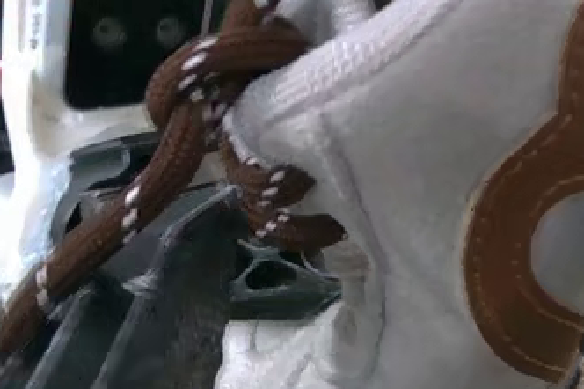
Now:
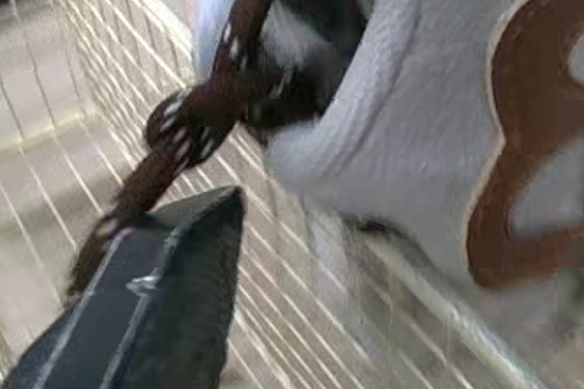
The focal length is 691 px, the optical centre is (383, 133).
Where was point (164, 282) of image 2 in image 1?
on the gripper
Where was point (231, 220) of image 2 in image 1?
on the gripper
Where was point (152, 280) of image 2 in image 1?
on the gripper
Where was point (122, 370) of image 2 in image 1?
on the gripper
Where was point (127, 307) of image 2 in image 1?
on the gripper
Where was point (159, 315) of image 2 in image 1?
on the gripper
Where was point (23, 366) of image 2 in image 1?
on the gripper
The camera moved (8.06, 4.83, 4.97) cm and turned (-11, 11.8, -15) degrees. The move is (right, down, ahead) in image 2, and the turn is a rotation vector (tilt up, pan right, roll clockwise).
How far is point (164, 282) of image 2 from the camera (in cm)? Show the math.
In image 1: it moves with the camera, so can't triangulate
Estimated depth: about 6.8 cm
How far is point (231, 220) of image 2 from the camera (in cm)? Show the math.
In image 1: it moves with the camera, so can't triangulate
Estimated depth: about 8.9 cm
